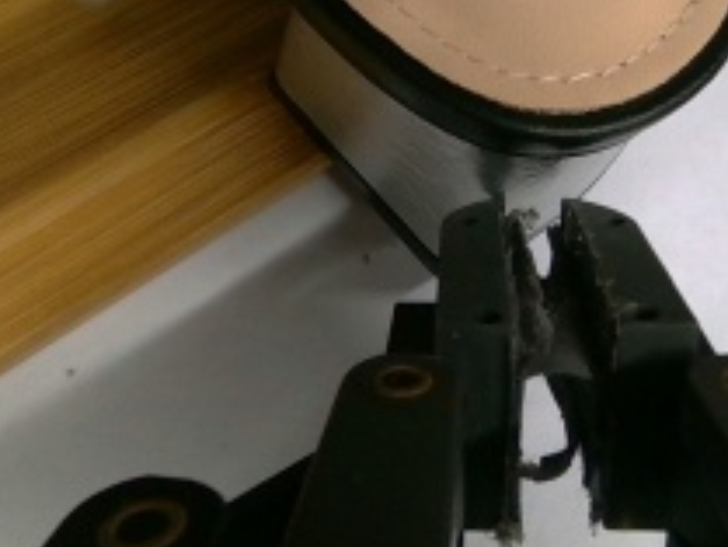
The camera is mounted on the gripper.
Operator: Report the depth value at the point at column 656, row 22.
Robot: The range from the camera to the point at column 656, row 22 is 0.08m.
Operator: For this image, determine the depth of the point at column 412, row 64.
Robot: Relative to the camera, the point at column 412, row 64 sits at a depth of 0.08m.
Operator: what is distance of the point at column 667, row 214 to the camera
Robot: The depth of the point at column 667, row 214 is 0.14m.
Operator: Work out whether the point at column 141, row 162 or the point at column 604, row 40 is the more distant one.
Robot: Seen from the camera, of the point at column 141, row 162 and the point at column 604, row 40 the further one is the point at column 141, row 162.
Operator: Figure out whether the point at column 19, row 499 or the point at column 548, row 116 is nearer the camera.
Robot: Comparing the point at column 548, row 116 with the point at column 19, row 499, the nearer to the camera is the point at column 548, row 116.
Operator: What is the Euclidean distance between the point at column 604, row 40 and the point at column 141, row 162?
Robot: A straight line from the point at column 604, row 40 to the point at column 141, row 162 would be 0.08m long.
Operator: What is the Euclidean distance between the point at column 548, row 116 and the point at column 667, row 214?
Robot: The real-world distance between the point at column 548, row 116 and the point at column 667, row 214 is approximately 0.07m.
